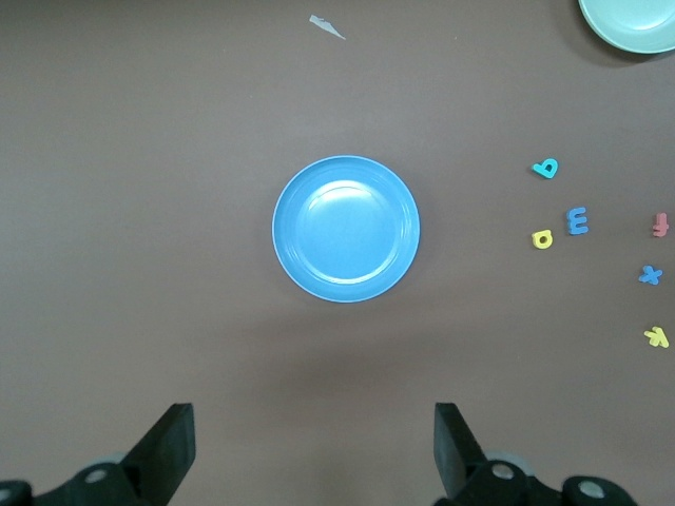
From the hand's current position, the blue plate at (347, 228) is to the right.
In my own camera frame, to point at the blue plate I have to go up.
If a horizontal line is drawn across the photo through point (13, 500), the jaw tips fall above it.
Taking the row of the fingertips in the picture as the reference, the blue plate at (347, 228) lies above it.
